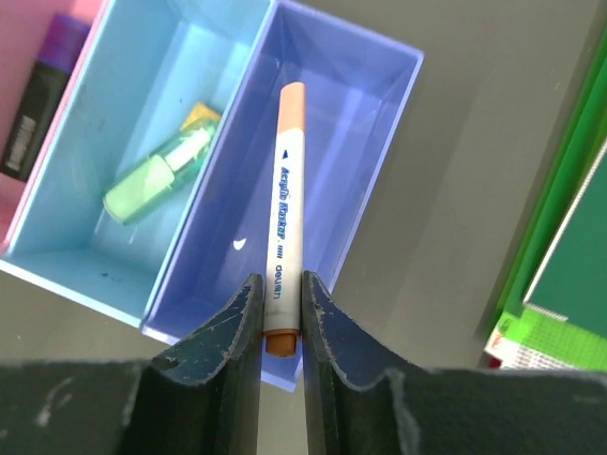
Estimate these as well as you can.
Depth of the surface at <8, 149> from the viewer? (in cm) I'd estimate 25.2 centimetres.
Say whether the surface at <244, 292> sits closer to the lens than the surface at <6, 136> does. yes
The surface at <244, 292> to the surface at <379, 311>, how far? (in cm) Just about 16.0 centimetres.
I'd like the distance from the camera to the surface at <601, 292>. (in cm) Estimated at 24.1 centimetres.
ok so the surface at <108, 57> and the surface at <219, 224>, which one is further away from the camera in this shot It would be the surface at <219, 224>.
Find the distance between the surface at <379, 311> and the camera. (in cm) I'd say 26.4 centimetres.
